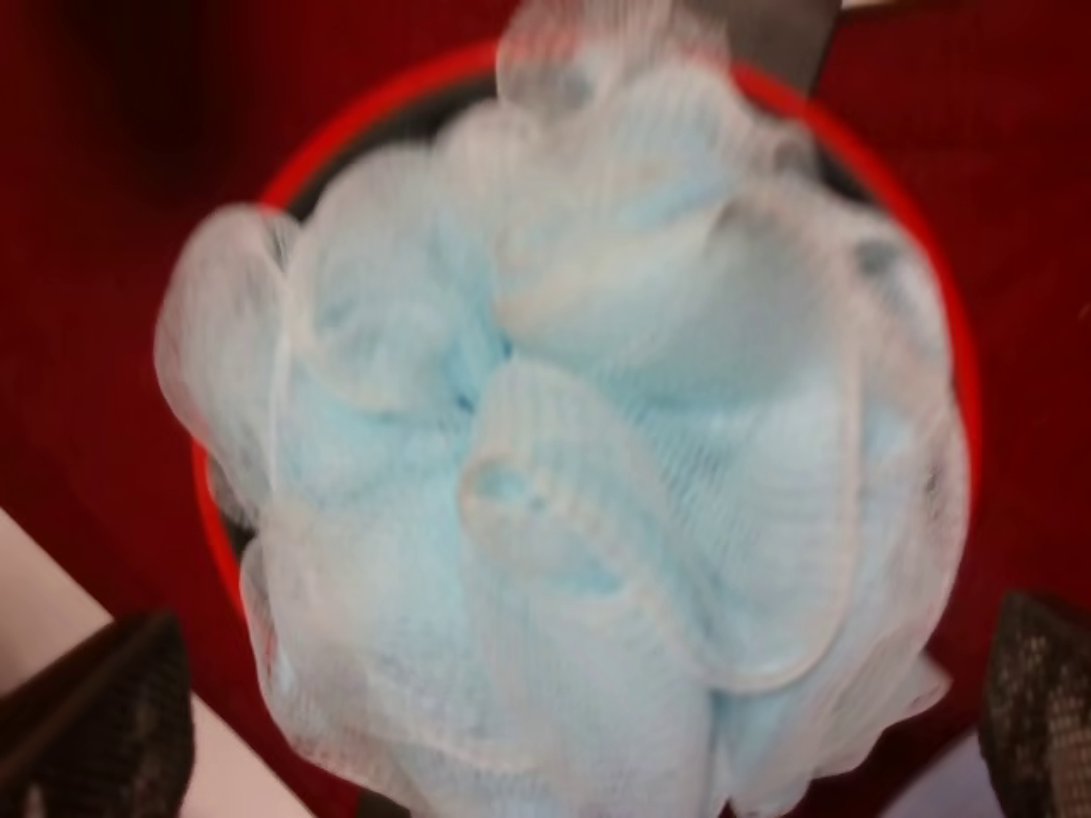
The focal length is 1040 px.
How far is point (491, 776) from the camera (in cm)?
15.9
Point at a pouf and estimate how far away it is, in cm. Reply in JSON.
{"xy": [563, 442], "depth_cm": 14.0}
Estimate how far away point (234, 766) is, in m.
0.29
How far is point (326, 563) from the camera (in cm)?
16.0
